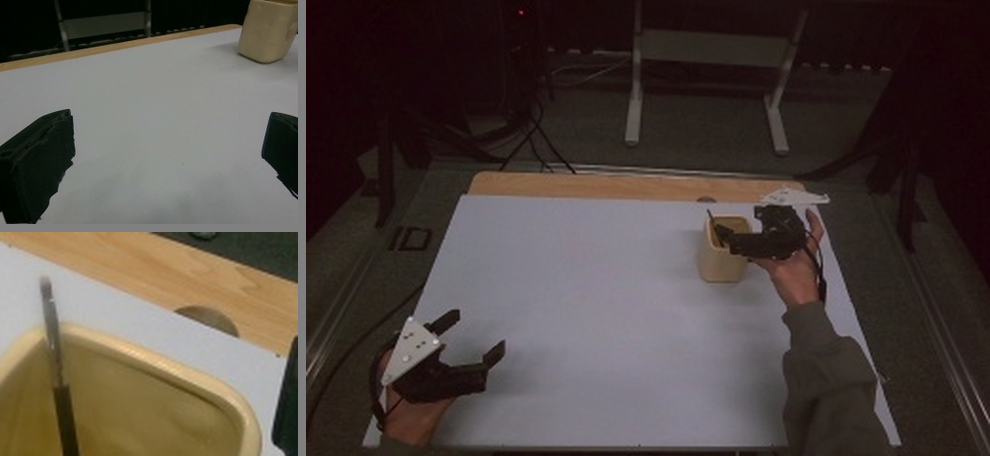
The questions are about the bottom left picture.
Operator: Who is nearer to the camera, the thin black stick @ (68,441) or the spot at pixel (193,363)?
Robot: the thin black stick @ (68,441)
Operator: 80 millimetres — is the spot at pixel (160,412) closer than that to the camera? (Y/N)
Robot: N
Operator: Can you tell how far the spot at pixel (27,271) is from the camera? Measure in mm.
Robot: 344 millimetres
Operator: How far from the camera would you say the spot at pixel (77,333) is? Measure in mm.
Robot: 168 millimetres
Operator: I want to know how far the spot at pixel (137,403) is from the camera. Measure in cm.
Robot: 18.2 centimetres
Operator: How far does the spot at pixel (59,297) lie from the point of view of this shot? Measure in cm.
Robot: 33.0 centimetres
